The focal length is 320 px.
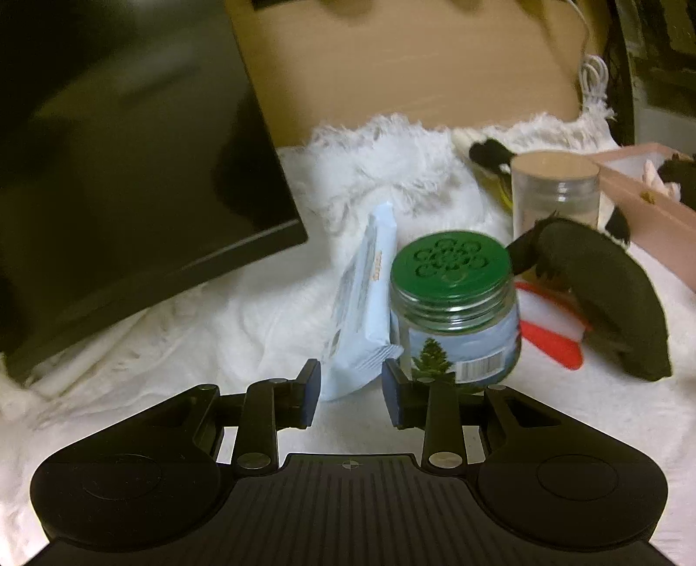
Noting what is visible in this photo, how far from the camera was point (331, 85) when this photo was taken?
29.1 centimetres

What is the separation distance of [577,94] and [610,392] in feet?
1.52

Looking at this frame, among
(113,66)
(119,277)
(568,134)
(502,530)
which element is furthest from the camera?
(568,134)

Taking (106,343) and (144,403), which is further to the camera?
(106,343)

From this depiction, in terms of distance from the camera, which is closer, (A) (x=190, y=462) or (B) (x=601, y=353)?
(A) (x=190, y=462)

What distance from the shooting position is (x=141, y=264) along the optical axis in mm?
201

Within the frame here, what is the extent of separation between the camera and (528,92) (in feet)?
1.11

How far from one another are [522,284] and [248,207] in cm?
19.0

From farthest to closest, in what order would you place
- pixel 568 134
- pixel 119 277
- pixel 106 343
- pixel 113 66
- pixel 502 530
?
pixel 568 134 > pixel 106 343 > pixel 119 277 > pixel 113 66 > pixel 502 530

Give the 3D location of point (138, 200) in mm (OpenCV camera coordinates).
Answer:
(-143, -60, 183)

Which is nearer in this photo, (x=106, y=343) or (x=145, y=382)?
(x=145, y=382)

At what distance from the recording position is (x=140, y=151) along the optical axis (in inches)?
6.68

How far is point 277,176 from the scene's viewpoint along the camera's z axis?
0.20 m

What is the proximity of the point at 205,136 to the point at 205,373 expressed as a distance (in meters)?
0.17

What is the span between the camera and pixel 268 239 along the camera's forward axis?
0.21 metres

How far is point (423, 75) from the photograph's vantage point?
1.006 feet

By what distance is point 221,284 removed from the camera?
26.5cm

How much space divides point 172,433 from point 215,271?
168mm

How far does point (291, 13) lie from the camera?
0.24 m

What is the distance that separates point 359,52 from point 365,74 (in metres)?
0.03

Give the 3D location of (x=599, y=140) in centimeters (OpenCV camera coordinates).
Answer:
(38.0, -22.4, 34.7)

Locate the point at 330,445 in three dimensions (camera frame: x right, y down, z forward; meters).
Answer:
(-0.011, 0.095, 0.181)

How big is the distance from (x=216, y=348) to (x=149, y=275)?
0.08 metres
